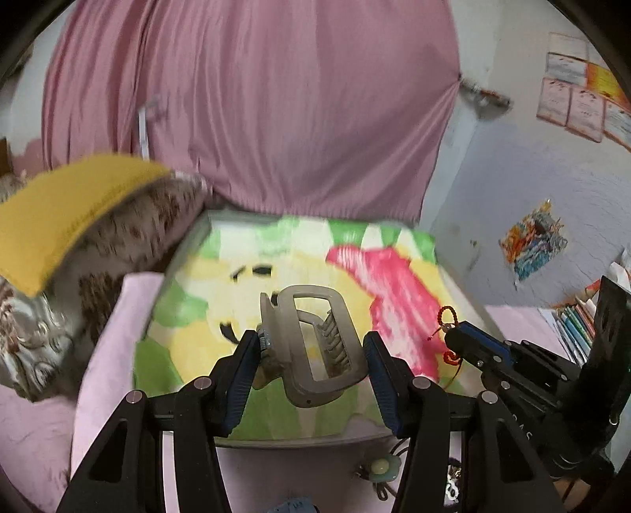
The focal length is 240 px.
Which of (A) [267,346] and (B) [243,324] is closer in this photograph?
(A) [267,346]

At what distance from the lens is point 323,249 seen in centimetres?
30.8

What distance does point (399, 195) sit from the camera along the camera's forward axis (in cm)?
126.2

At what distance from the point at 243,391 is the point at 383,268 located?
0.881 ft

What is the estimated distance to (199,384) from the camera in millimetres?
70

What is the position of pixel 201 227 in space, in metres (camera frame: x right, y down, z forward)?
(-0.130, -0.056, 0.263)

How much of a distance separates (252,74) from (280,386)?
117.9cm

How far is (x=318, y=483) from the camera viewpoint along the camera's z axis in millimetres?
115

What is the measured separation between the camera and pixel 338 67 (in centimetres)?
77.6

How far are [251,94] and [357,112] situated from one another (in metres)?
0.50

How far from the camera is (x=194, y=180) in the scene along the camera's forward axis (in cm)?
83.1

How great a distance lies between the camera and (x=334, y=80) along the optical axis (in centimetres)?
82.0

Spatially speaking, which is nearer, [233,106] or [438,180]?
[233,106]

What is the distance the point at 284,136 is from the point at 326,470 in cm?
119.0

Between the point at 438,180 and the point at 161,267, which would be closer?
the point at 161,267

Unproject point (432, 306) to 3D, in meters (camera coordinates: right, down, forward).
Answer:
(0.158, 0.041, 0.287)

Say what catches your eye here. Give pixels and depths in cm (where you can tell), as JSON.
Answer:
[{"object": "grey hair clip", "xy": [316, 343]}, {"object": "colourful tray", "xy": [276, 253], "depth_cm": 28.6}, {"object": "yellow pillow", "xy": [67, 205]}, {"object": "pink curtain", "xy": [256, 103], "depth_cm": 88.3}]

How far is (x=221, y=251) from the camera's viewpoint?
0.26m
